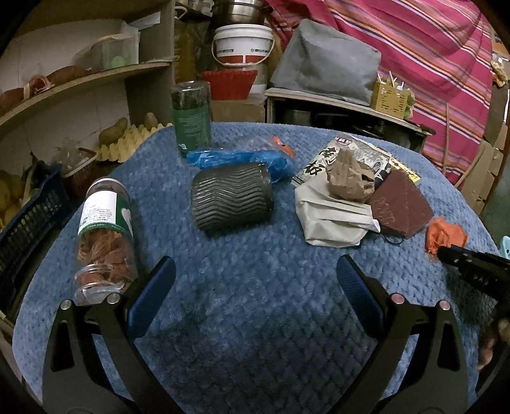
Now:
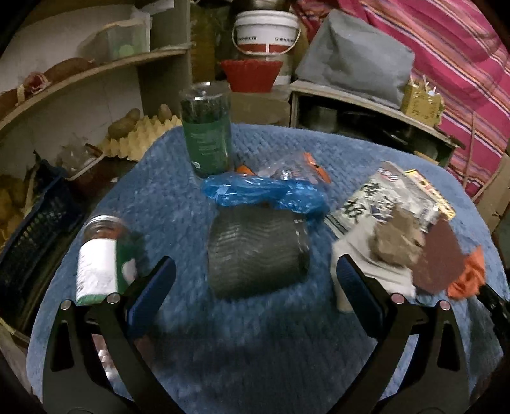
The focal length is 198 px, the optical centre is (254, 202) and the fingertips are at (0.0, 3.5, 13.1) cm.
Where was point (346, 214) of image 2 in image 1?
[308, 172]
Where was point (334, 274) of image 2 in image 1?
[300, 214]
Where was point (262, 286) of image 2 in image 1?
[237, 226]
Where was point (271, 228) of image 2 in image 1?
[242, 175]
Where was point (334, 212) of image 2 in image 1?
[298, 173]
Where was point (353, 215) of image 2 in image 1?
[313, 173]
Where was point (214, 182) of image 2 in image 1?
[197, 151]
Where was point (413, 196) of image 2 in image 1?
[366, 154]
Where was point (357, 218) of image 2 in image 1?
[316, 174]
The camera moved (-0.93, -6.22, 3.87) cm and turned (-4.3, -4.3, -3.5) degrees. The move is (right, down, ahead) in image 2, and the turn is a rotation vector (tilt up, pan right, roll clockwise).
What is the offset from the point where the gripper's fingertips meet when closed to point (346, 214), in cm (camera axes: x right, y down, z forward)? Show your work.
In image 1: (308, 172)
Lens distortion: small
Without the rotation = (308, 172) rotated by (4.3, 4.3, 3.5) degrees = (327, 160)
Parallax in y = 160 − 214 = -54 px
Pixels from centre = 160 − 202 = -42 px
Depth = (focal length × move down − pixels from centre × move ahead) ÷ parallax = (198 × (-6.22) − (-42) × 3.87) ÷ (-54) = (-1231.56 − (-162.54)) ÷ (-54) = -1069.02 ÷ (-54) = 19.8 cm
Right of the camera ≈ 9.9 cm
Down from the camera ≈ 1.2 cm
From the fingertips = (right, down, depth) − fingertips = (9.9, 1.2, 19.8) − (0.0, 3.5, 13.1) = (9.9, -2.3, 6.7) cm
Would the fingertips close on that exact spot? no
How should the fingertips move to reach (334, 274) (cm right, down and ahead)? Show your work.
In image 1: (300, 214)
Lens distortion: too large to triangulate
Depth by eye ≈ 15.4 cm
Right of the camera ≈ 6.9 cm
Down from the camera ≈ 6.3 cm
From the fingertips = (right, down, depth) − fingertips = (6.9, 6.3, 15.4) − (0.0, 3.5, 13.1) = (6.9, 2.8, 2.3) cm
Would the fingertips close on that exact spot? no
